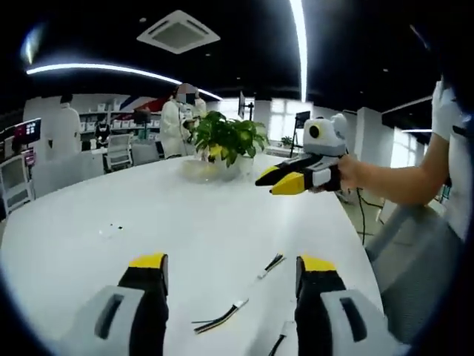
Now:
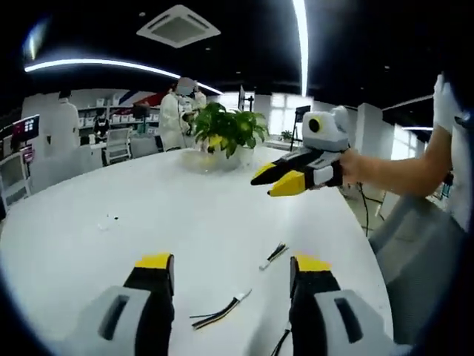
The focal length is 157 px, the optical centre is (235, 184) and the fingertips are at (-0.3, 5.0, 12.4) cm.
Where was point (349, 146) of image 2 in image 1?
[347, 152]
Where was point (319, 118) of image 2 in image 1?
[319, 125]
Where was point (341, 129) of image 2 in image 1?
[339, 136]
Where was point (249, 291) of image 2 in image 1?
[247, 299]
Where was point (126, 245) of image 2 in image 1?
[128, 252]
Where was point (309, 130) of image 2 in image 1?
[310, 136]
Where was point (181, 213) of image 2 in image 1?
[182, 223]
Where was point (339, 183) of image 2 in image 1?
[337, 188]
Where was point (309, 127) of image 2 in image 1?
[310, 133]
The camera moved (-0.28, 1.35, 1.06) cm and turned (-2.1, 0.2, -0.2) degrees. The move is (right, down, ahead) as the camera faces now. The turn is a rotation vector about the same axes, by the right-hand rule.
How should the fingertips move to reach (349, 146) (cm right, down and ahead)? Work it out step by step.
Match in image 1: (347, 152)
Lens distortion: too large to triangulate
Depth ≈ 21.2 cm
Right of the camera ≈ 19.7 cm
Down from the camera ≈ -6.5 cm
Offset = (right, down, depth) - fingertips = (19.7, -6.5, 21.2) - (-0.3, 5.0, 12.4) = (20.0, -11.5, 8.8) cm
Between the fingers? no
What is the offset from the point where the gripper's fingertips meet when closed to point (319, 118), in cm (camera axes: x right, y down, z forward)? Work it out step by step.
Match in image 1: (319, 125)
Lens distortion: too large to triangulate
Depth ≈ 20.7 cm
Right of the camera ≈ 13.4 cm
Down from the camera ≈ -10.4 cm
Offset = (right, down, depth) - fingertips = (13.4, -10.4, 20.7) - (-0.3, 5.0, 12.4) = (13.7, -15.4, 8.3) cm
Between the fingers? no
